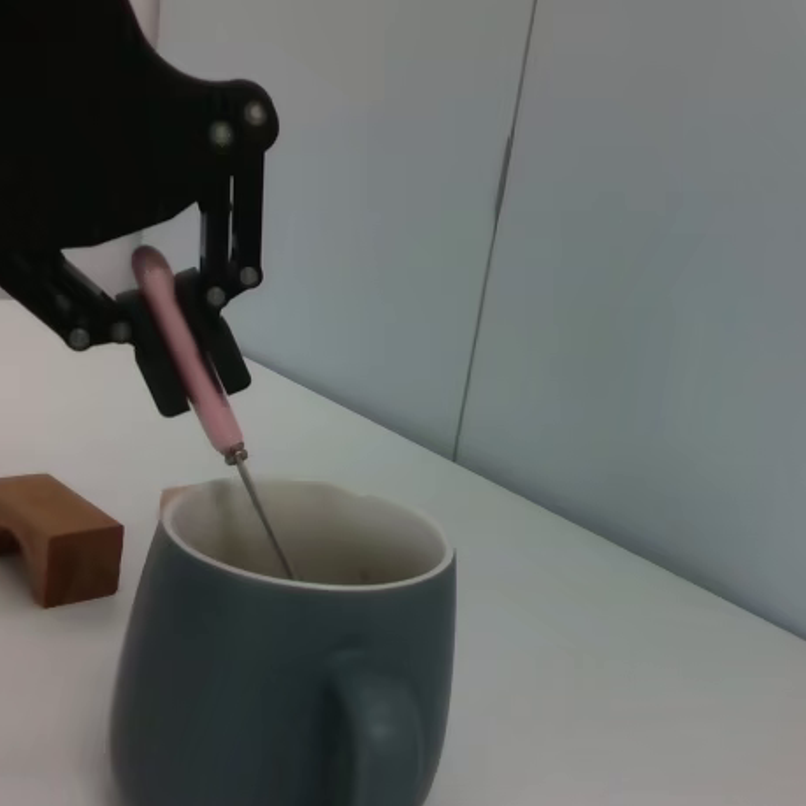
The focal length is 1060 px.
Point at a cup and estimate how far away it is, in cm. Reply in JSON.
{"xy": [278, 671], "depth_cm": 25.6}
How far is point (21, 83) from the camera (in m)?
0.225
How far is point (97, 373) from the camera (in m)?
0.703
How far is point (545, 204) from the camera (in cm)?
61.3
